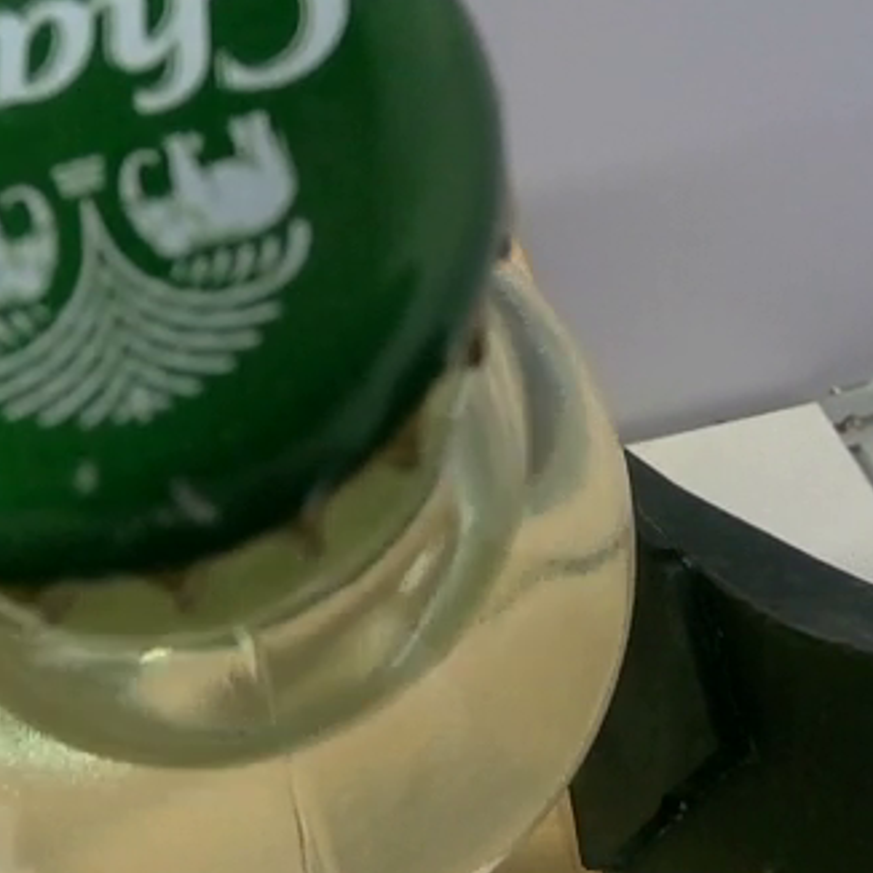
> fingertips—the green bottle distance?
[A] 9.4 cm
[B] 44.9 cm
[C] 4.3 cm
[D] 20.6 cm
[A] 9.4 cm
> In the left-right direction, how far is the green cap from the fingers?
left by 0.8 cm
